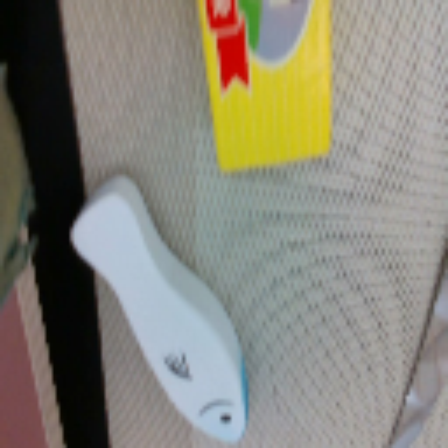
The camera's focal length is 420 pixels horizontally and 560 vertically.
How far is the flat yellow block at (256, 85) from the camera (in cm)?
12.0
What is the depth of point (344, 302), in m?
0.17
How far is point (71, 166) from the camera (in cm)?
16.4
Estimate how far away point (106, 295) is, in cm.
18.3
